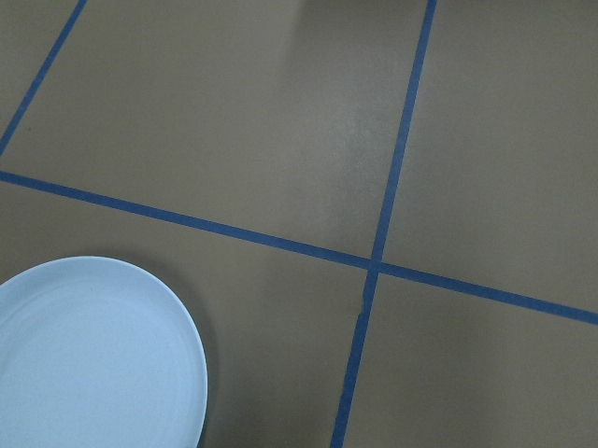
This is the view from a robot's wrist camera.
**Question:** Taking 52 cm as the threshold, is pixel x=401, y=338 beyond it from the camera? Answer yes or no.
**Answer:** No

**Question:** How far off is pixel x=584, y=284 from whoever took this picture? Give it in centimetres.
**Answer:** Around 38.6 cm

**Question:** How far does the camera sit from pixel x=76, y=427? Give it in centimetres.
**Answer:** Around 35.3 cm

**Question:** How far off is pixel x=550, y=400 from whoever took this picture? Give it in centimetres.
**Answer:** Around 35.5 cm

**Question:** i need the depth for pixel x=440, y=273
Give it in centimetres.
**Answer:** Around 39.3 cm

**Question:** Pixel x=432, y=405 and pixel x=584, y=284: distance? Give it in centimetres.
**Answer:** Around 17.7 cm

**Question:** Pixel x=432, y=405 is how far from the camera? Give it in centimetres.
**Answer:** Around 35.7 cm

